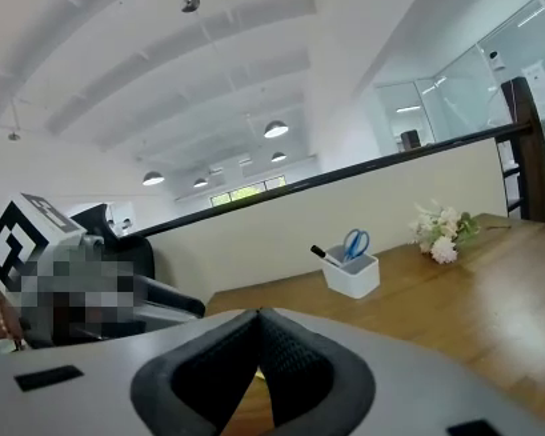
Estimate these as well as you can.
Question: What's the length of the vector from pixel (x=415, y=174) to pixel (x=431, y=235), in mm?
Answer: 269 mm.

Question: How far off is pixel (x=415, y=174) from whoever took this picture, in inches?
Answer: 23.8 in.

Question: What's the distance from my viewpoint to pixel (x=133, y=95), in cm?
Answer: 283.6 cm.

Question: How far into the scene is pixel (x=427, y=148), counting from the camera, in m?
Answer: 0.623 m.

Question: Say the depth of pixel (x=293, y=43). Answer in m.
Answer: 2.797 m.

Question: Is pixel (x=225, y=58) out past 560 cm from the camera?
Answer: No.

